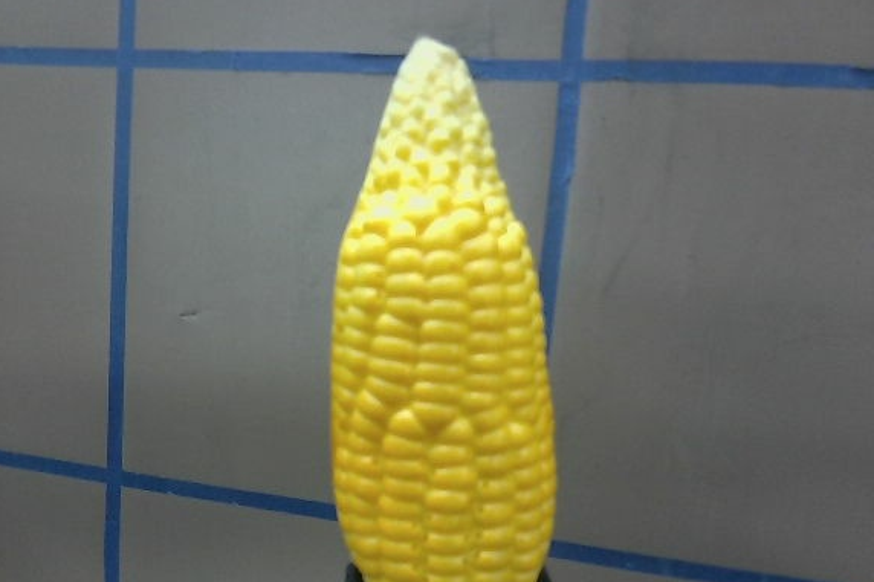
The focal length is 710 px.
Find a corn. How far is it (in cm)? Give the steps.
Pixel: (440, 399)
Edges: (332, 377), (547, 377)
Size in pixels = 547 - 332 = 215 px
True size ≈ 4.0 cm
Depth = focal length * true size / size in pixels = 710 * 4.0 / 215 = 13.2 cm
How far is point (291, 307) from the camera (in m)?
0.381
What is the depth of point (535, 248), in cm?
35.0
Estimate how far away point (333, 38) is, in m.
0.358
